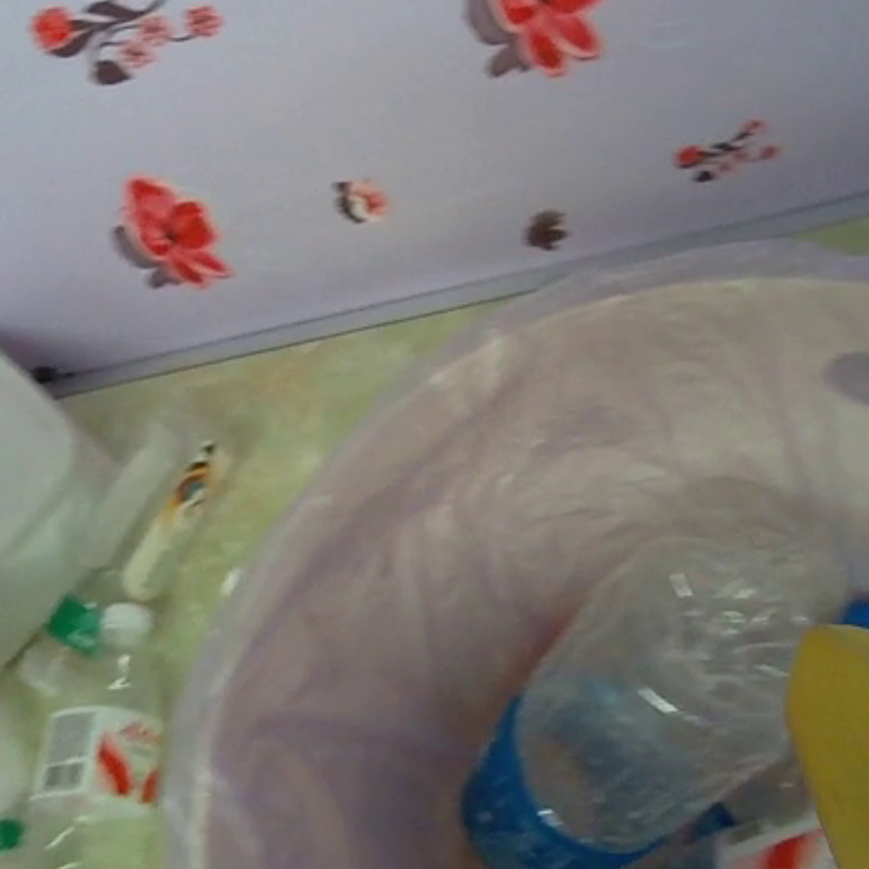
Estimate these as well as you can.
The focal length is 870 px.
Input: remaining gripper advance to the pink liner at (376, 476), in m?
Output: 0.163 metres more.
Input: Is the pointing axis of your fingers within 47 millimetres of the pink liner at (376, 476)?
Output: No.
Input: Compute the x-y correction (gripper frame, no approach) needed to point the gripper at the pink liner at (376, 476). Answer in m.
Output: The gripper should go 0.004 metres right and 0.082 metres down.
